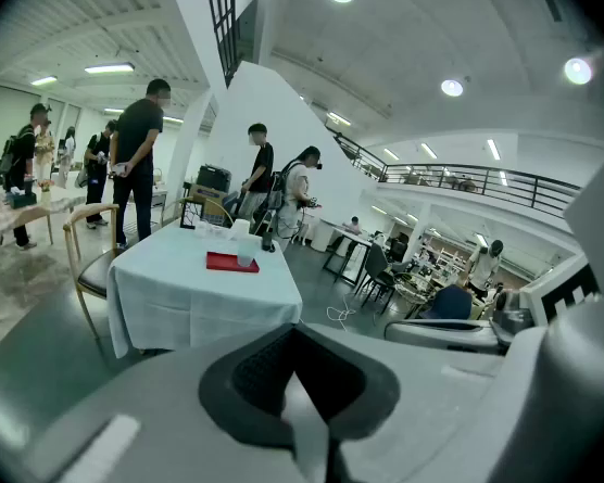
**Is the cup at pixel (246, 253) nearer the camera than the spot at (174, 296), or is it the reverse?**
the spot at (174, 296)

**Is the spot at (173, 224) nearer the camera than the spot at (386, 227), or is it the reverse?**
the spot at (173, 224)

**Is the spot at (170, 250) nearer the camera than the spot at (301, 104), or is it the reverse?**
the spot at (170, 250)

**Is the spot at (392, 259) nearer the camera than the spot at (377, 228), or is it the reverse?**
the spot at (392, 259)

